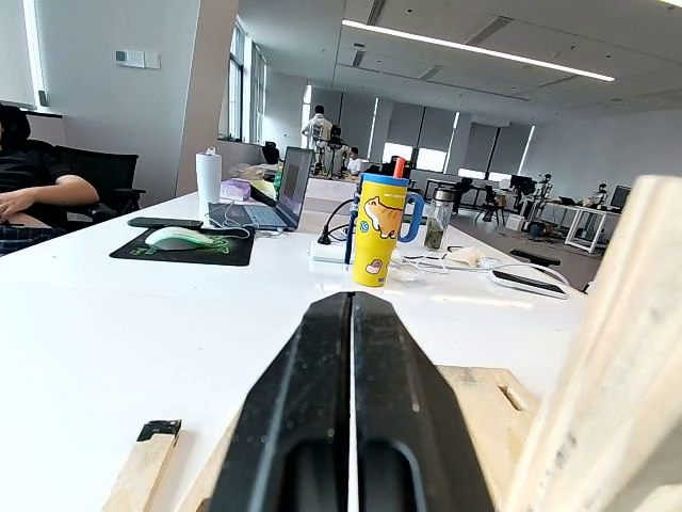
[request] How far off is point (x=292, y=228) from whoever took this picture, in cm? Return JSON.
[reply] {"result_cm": 97.5}
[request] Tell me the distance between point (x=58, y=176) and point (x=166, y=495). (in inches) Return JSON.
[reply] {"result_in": 58.7}
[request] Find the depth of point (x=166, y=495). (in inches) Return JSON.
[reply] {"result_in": 8.1}
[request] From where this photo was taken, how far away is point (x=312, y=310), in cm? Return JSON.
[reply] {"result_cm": 8.0}
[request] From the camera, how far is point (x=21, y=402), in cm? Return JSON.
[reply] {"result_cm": 25.8}
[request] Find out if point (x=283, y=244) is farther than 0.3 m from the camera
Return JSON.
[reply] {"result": true}
